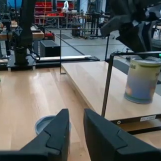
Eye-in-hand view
Say whether the arm needs to shift left or right to align with the can at x=142, y=79. Tell me briefly.
My answer: right.

How far is the can at x=142, y=79 beyond where the jaws currently end, along the gripper axis, in cm? Tell me briefly.
Close to 24.9 centimeters.

